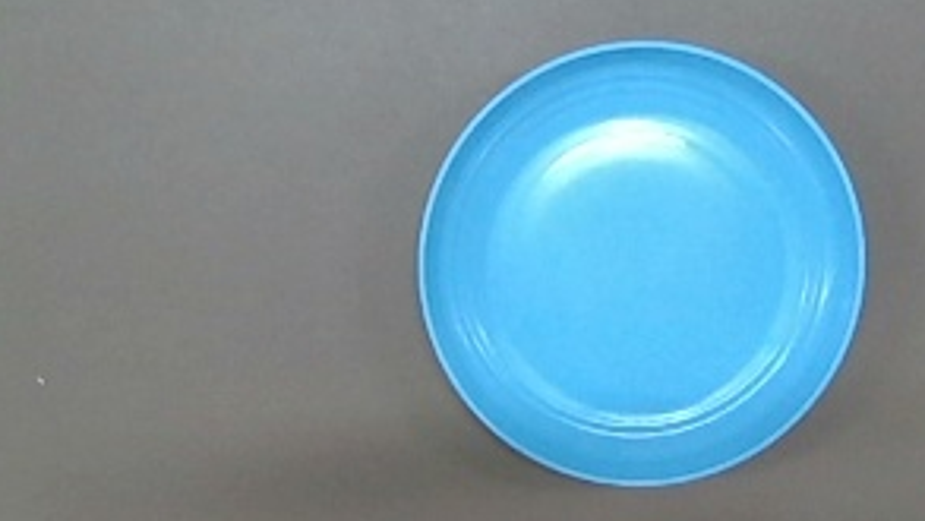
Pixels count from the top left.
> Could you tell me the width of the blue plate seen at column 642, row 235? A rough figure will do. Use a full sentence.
From the image, the width of the blue plate seen at column 642, row 235 is estimated at 0.20 metres.
